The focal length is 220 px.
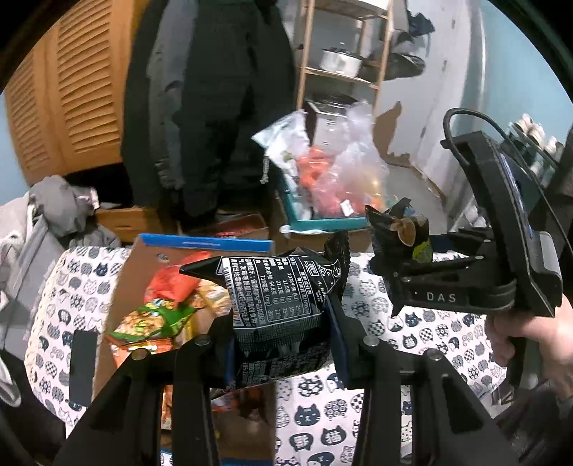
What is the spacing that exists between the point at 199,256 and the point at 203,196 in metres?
0.299

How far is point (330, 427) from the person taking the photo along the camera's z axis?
0.777 ft

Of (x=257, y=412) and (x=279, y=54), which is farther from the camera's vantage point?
(x=279, y=54)

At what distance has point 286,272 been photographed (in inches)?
4.45

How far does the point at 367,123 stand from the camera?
448 mm

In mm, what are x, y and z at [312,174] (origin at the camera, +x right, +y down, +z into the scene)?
(75, -185, 583)

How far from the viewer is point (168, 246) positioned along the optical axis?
0.328 m

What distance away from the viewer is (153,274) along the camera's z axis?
35.0cm

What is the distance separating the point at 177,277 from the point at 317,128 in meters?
0.650

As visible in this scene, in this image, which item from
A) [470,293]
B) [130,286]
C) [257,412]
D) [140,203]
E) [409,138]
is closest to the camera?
[470,293]

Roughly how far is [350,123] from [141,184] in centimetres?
59.0

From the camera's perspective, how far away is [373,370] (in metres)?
0.061

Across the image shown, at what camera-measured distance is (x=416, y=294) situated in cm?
12.3

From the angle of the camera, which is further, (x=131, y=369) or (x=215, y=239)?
(x=215, y=239)

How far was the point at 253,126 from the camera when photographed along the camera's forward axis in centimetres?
51.1

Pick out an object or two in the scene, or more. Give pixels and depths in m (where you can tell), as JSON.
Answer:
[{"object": "wooden shelf rack", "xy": [344, 75], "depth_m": 0.577}, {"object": "open cardboard box", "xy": [129, 272], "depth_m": 0.274}, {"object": "black noodle packet", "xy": [283, 308], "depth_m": 0.097}, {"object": "louvred wooden door", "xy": [82, 90]}]

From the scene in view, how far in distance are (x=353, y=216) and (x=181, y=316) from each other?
0.489 meters

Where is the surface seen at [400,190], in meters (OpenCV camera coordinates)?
(0.860, -0.384, 1.452)
